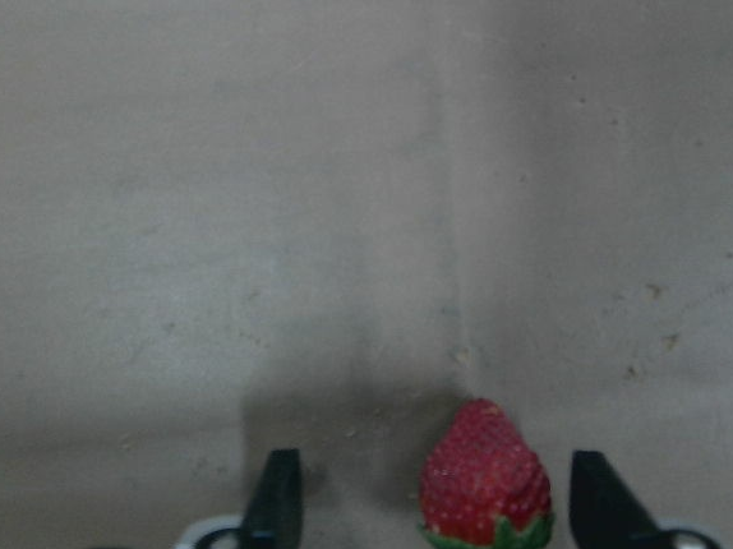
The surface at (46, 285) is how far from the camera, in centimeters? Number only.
14.7
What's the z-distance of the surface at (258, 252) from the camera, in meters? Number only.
0.149
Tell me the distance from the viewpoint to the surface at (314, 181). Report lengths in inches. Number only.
5.8
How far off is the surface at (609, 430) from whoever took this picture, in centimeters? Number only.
15.4
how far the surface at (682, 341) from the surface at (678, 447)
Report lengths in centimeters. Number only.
2.8
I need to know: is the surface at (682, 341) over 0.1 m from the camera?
yes
